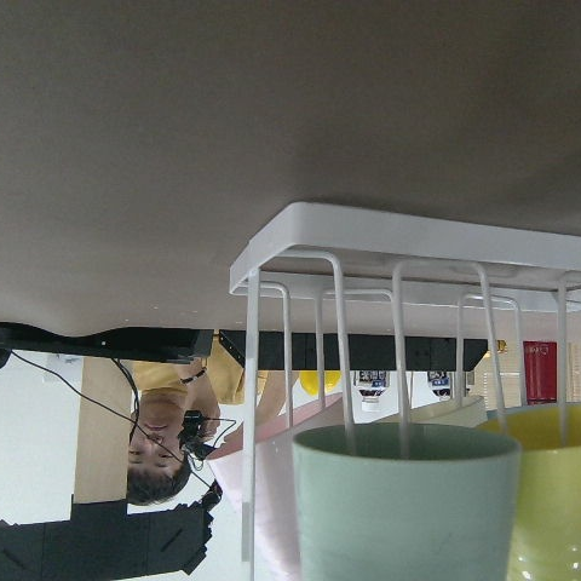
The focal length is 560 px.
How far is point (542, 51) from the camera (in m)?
0.102
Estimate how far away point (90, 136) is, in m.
0.136
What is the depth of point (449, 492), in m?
0.154
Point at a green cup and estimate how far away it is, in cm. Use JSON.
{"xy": [429, 515], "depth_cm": 15.3}
